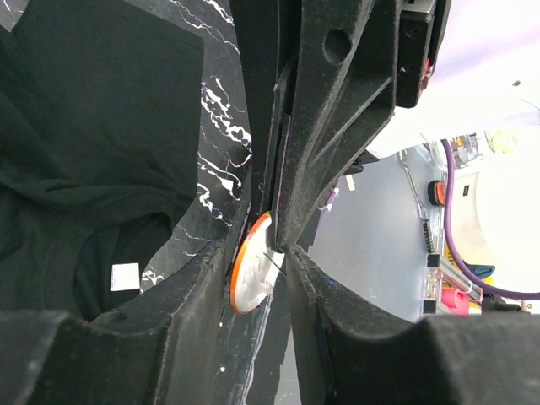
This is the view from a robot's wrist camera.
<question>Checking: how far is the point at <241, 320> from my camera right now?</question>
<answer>46.8 centimetres from the camera.</answer>
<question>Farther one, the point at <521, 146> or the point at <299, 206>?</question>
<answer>The point at <521, 146> lies farther out.</answer>
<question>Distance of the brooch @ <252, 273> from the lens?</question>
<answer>The camera is 13.9 centimetres from the brooch @ <252, 273>.</answer>
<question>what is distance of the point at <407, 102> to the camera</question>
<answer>15.8 centimetres.</answer>
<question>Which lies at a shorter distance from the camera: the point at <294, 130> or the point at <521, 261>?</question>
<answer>Closer: the point at <294, 130></answer>
